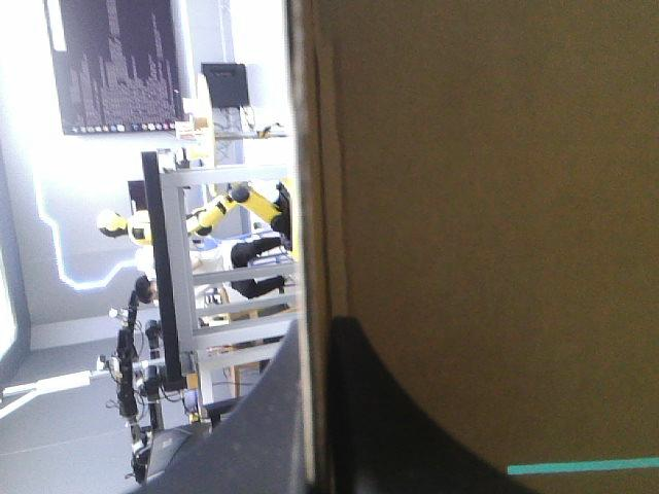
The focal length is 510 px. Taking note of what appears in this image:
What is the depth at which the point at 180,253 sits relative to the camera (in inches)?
59.95

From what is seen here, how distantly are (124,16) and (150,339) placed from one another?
339.4 cm

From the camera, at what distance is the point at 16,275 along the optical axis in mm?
4340

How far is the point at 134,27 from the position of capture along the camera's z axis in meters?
4.388

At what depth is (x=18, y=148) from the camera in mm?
4290

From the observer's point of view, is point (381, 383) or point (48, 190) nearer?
point (381, 383)

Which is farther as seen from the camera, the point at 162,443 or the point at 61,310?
the point at 61,310

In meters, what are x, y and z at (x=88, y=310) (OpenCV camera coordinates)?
(-2.129, 0.796, 4.607)

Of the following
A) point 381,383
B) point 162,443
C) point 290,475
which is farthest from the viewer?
point 162,443

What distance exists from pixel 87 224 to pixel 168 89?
1.398 m

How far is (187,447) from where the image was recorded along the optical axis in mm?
1295

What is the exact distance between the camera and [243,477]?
0.198 ft

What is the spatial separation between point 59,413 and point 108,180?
1974 millimetres

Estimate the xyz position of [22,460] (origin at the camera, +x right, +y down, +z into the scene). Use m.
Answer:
(-1.766, 1.394, 2.992)

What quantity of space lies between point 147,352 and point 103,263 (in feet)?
9.579

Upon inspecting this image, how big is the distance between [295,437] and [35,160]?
494.6cm

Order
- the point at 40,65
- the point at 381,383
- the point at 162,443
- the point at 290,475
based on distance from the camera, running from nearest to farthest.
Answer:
the point at 290,475 → the point at 381,383 → the point at 162,443 → the point at 40,65

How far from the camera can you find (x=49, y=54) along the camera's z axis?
4.250 meters

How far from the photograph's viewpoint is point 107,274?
4.615m

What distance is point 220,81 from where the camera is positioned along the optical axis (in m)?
3.859

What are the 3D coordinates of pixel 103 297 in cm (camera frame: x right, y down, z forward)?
(-200.3, 68.9, 463.0)

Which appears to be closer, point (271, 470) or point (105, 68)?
point (271, 470)

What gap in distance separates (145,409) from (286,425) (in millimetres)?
1885
